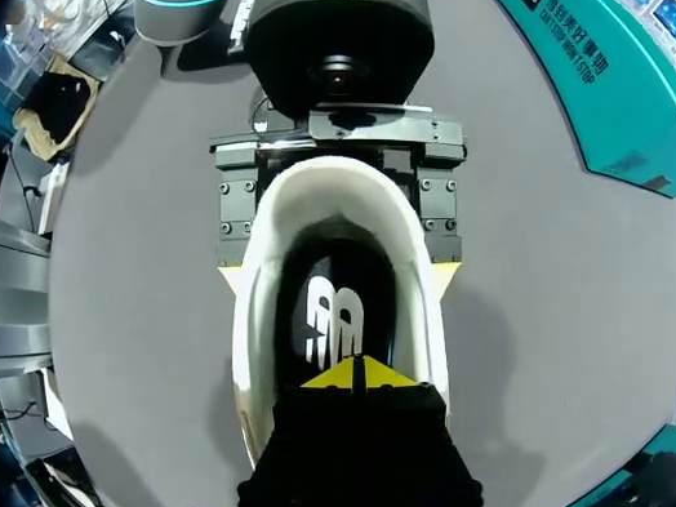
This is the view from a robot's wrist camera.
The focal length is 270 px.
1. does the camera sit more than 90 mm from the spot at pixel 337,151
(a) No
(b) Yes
b
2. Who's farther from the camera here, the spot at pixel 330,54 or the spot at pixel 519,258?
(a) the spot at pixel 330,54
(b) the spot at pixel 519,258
b
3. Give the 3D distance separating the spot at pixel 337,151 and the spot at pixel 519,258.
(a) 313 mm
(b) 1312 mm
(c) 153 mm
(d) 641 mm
c
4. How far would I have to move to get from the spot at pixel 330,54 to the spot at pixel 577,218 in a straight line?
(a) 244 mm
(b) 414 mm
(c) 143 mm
a
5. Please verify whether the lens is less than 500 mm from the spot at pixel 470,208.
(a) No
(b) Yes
b
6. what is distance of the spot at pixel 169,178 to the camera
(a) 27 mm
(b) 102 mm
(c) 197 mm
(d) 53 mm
c
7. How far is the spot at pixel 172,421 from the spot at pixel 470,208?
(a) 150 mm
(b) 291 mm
b
